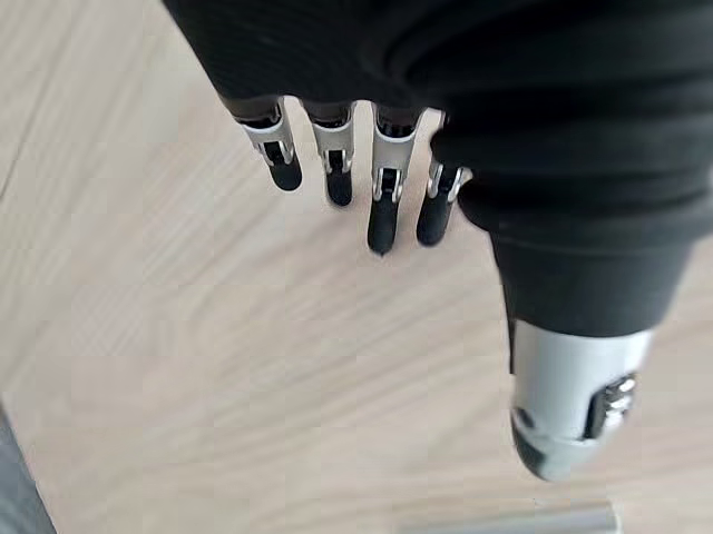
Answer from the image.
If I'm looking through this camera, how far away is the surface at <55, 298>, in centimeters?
About 38.7 cm

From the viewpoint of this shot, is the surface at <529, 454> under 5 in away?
Yes

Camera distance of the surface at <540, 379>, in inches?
About 2.9 in

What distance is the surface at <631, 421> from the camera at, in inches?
About 7.7 in

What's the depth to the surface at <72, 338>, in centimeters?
About 39.0 cm

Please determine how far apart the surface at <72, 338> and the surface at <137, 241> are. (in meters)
About 0.164 m

